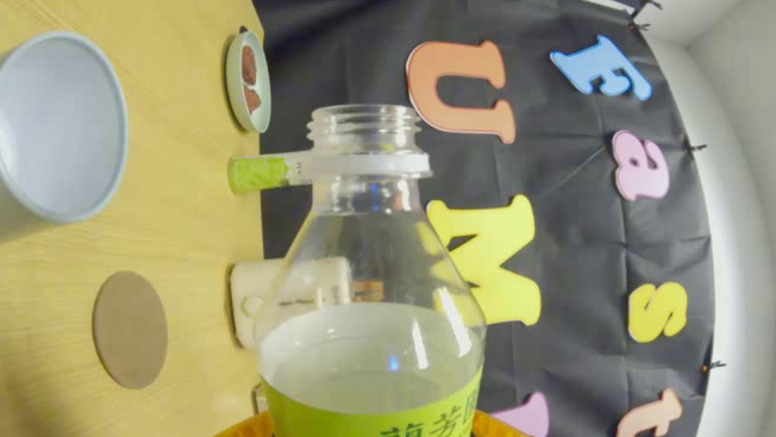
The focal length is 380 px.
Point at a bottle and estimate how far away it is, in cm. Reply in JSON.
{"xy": [371, 322], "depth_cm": 8.5}
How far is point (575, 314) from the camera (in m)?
0.832
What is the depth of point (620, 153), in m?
0.847
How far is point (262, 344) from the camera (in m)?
0.094
